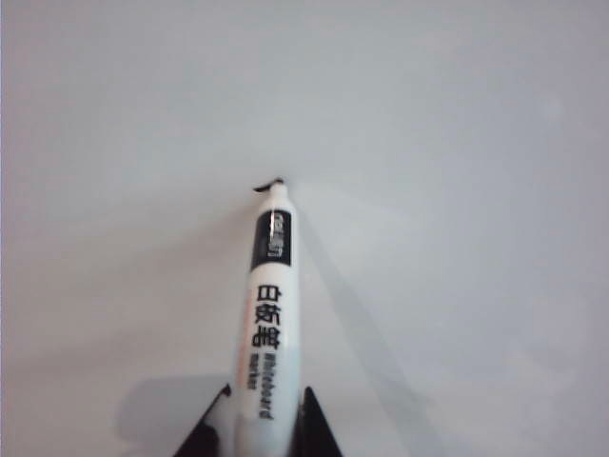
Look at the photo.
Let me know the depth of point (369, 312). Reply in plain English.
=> Roughly 17.0 cm from the viewpoint.
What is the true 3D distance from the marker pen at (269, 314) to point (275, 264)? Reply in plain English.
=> I get 2.2 cm.
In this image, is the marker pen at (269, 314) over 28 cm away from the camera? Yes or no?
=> No
